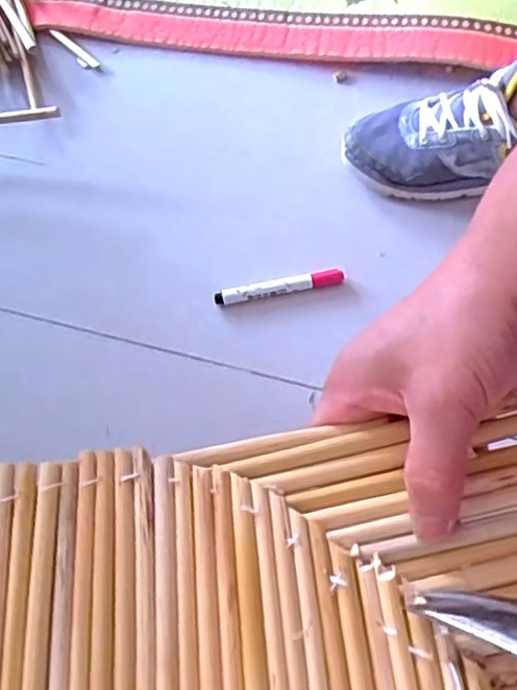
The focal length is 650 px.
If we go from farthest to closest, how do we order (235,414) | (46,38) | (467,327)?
(46,38) → (235,414) → (467,327)

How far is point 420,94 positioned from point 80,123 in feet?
1.14

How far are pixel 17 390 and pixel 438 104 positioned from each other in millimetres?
433

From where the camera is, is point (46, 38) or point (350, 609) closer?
point (350, 609)

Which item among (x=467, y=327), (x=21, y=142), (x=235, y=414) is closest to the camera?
(x=467, y=327)

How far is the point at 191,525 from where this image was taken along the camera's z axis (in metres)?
0.25

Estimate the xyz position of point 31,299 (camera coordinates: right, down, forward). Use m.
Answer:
(-0.198, -0.041, 0.573)

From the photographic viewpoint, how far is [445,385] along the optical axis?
0.23 m

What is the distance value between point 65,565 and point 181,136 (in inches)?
18.62

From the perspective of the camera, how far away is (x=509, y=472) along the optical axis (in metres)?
0.26

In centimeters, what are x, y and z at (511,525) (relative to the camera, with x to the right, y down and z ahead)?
(9.6, 6.7, 25.4)

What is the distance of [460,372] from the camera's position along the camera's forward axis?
23.1cm

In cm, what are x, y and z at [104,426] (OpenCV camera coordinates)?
(-11.9, 6.1, 52.3)

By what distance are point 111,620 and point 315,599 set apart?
0.07m

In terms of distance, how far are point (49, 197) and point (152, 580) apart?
0.44 metres

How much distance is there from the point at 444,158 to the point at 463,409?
36.6 centimetres

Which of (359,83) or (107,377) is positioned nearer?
(107,377)

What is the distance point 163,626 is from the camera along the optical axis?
24.0cm

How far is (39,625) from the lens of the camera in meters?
0.24

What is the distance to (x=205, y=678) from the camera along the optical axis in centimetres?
23.3

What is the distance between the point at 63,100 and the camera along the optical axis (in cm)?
64.9

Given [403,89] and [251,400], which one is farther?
[403,89]

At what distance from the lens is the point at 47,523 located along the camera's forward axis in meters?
0.25
